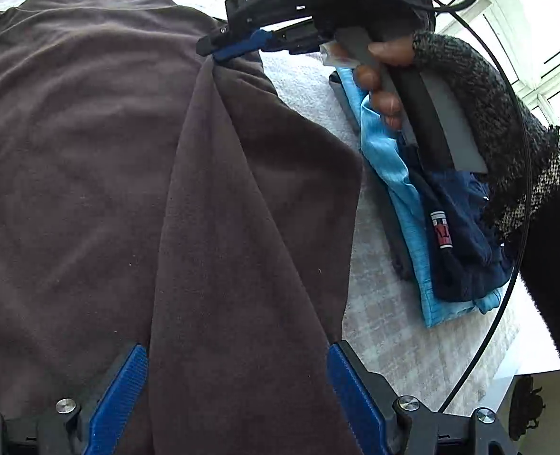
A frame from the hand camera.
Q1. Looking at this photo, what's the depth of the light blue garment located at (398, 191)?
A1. 23.6 cm

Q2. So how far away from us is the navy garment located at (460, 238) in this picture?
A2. 21.1 cm

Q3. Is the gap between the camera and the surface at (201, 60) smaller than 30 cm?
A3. yes

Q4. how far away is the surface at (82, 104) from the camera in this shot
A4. 15.2 cm

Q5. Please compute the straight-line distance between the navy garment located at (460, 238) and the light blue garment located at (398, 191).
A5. 6.7 cm

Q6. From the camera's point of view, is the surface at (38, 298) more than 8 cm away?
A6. yes

